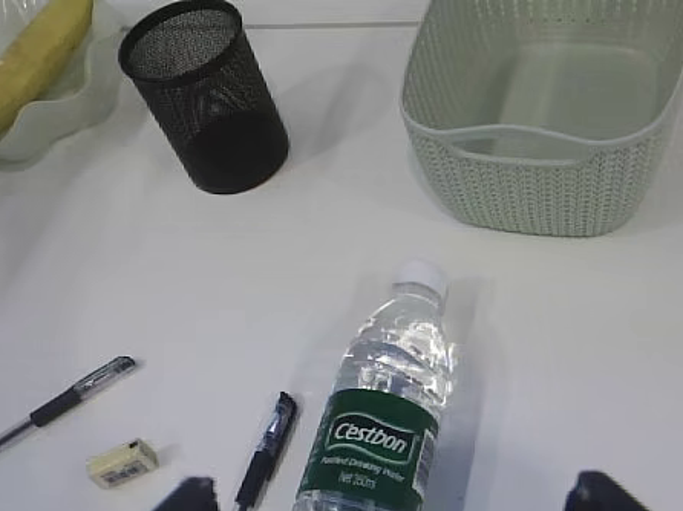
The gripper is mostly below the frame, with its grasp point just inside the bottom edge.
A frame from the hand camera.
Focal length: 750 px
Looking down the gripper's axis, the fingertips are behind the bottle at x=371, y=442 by 199mm.
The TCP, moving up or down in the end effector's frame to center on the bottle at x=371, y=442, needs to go 116mm down.
